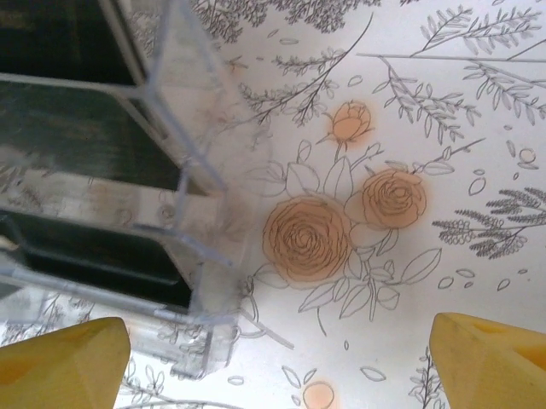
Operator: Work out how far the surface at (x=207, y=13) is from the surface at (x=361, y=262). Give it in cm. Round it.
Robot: About 15 cm, straight-line.
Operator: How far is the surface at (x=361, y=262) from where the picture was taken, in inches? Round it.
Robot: Estimated at 6 in.
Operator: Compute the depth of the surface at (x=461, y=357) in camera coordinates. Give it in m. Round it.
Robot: 0.08 m, roughly.
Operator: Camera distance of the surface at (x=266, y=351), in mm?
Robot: Roughly 141 mm from the viewpoint.
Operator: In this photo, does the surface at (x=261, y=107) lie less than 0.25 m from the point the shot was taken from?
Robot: yes
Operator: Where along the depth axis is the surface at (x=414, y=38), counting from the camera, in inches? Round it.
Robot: I'd say 6 in.
